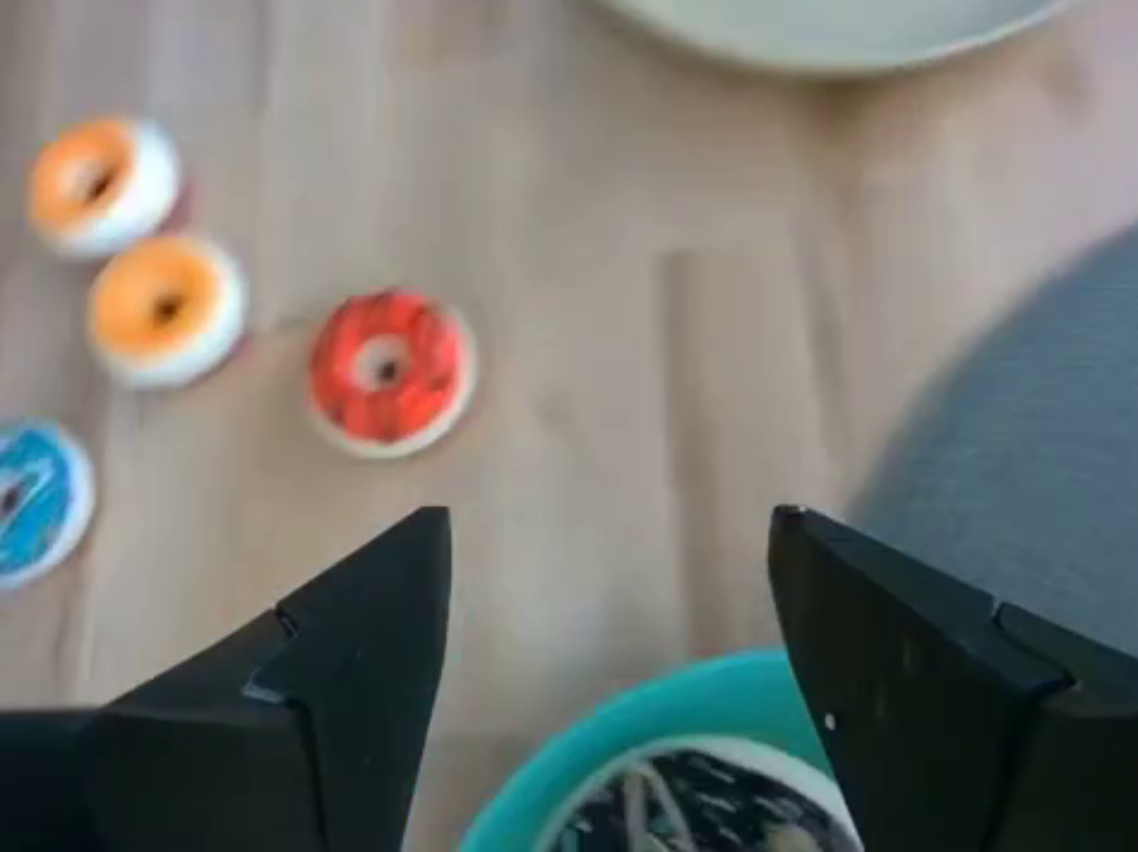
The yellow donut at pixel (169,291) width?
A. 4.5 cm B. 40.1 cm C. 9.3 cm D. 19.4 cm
A.
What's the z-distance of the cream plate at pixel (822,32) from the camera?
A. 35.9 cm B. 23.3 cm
B.
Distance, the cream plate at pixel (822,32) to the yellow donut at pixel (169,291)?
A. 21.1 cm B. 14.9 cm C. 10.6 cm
A.
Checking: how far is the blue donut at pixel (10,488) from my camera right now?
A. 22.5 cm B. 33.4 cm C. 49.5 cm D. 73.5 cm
A.
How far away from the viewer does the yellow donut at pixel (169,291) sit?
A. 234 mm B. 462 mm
A.
